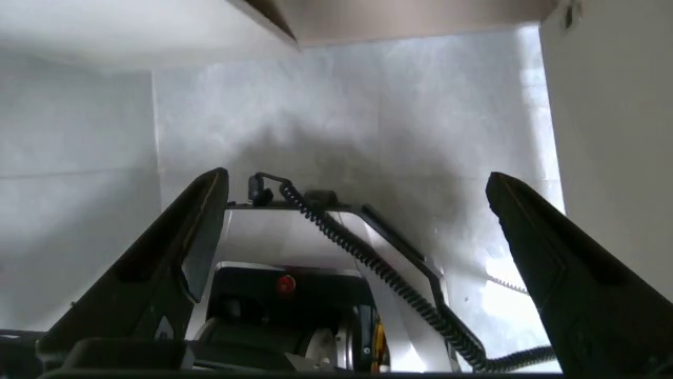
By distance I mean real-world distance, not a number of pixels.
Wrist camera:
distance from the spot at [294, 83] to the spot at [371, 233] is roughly 409mm
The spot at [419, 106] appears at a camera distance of 685mm.
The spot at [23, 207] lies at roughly 606mm from the camera.
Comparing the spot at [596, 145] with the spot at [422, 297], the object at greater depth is the spot at [422, 297].
